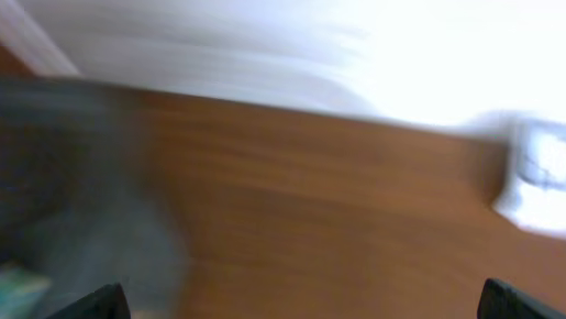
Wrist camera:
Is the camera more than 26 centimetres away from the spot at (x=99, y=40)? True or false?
true
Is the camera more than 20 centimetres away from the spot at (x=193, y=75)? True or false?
true
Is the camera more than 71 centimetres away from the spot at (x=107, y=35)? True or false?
false
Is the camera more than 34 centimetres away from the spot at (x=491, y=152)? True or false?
true
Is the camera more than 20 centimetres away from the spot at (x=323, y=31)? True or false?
true
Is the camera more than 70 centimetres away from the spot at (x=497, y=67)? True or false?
false
